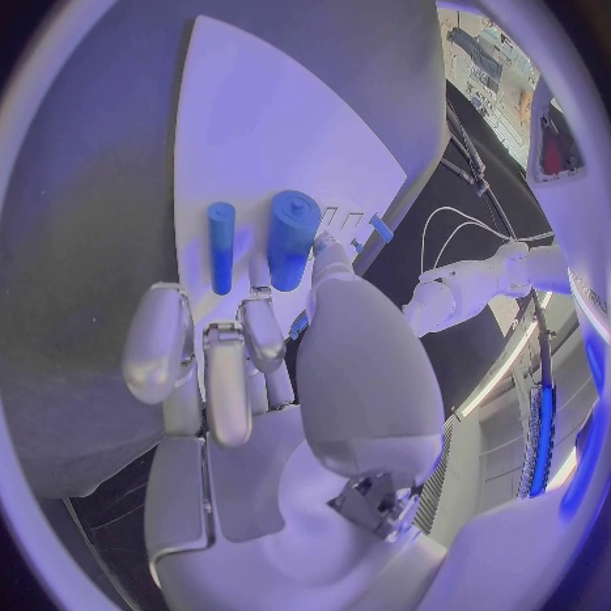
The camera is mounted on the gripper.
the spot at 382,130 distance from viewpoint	13 cm
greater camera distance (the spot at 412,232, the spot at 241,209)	The spot at 412,232
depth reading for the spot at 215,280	10 cm
